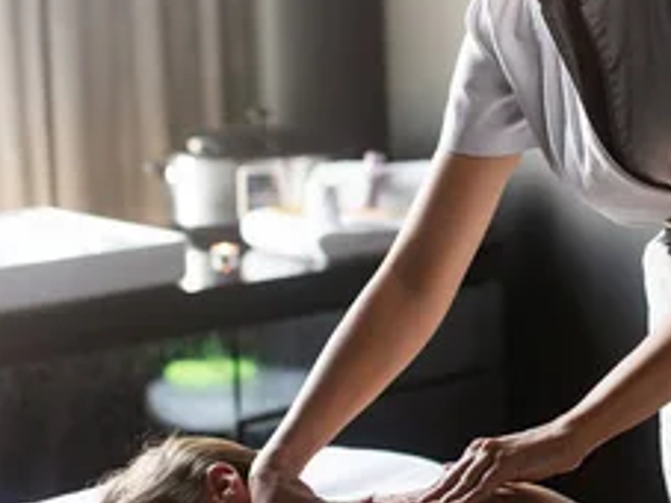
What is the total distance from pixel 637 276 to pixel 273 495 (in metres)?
1.45

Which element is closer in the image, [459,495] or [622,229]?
[459,495]

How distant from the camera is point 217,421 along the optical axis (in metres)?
2.85

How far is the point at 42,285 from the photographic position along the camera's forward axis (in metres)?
2.67

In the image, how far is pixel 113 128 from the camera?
331 cm

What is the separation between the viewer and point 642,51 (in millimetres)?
1616

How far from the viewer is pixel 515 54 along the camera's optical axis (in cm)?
175

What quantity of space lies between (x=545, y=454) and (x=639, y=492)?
5.71 ft

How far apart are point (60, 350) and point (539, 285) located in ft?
3.30

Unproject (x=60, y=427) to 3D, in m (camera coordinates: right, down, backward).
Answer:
(-0.42, 0.27, -2.72)

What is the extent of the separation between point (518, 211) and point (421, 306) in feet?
4.87

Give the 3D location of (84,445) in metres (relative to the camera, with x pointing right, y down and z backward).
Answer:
(-0.39, 0.30, -2.75)

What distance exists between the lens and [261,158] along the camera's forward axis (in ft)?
10.5

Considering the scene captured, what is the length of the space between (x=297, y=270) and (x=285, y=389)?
0.20 metres

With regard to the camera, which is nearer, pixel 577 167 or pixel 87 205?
pixel 577 167

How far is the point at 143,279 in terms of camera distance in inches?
109

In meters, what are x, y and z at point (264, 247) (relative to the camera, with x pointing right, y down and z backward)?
(-0.12, -0.01, -3.08)

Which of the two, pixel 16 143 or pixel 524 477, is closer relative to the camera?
pixel 524 477

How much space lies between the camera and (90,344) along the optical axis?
8.93 ft

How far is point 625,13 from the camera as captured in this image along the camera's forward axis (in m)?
1.61

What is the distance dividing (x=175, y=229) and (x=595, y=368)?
32.3 inches
